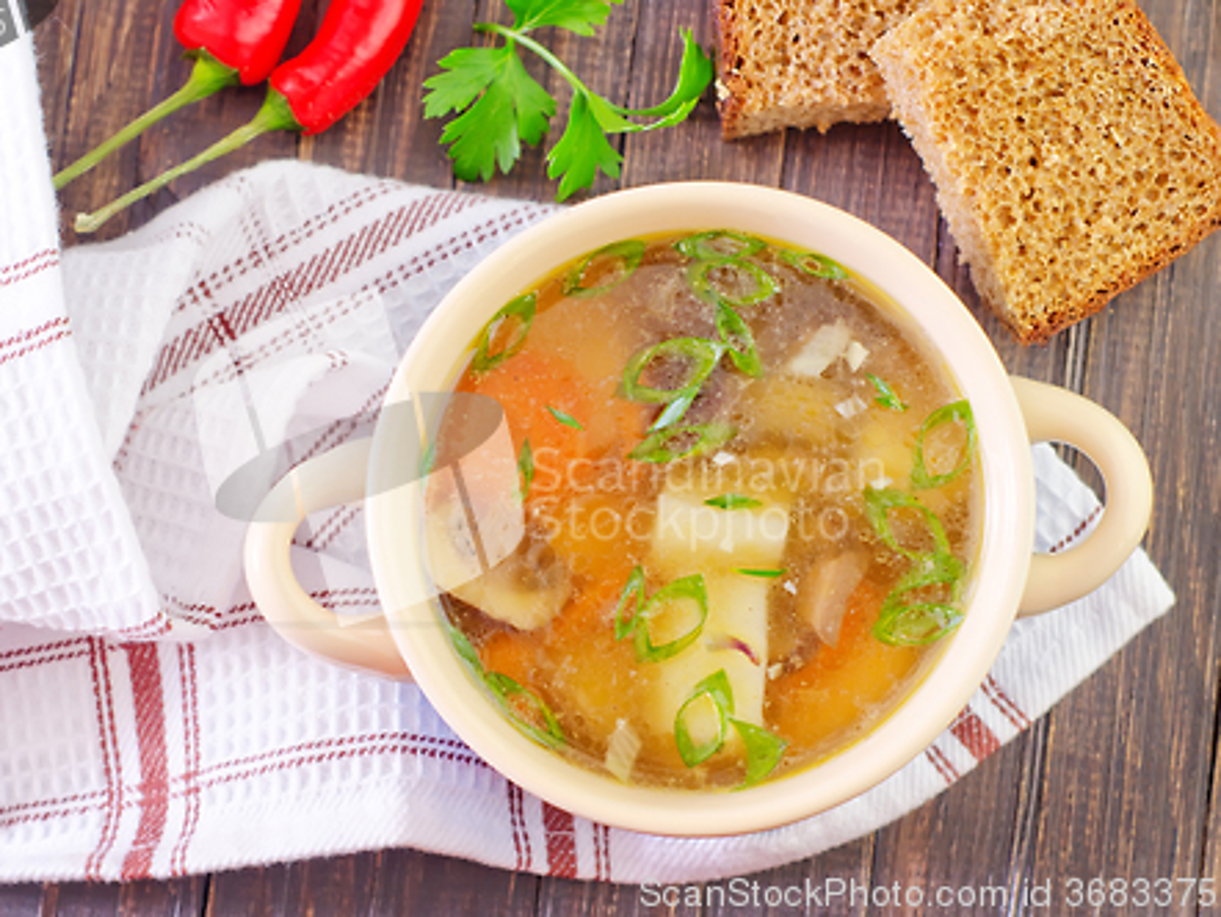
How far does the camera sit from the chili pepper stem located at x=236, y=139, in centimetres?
33.6 cm.
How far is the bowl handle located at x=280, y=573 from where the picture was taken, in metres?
0.273 m.
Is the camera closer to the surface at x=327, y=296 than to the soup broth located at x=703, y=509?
No.
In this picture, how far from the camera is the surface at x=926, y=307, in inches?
10.8 in.
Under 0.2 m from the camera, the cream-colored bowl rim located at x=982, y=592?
No.
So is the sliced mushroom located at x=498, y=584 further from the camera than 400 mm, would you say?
No.
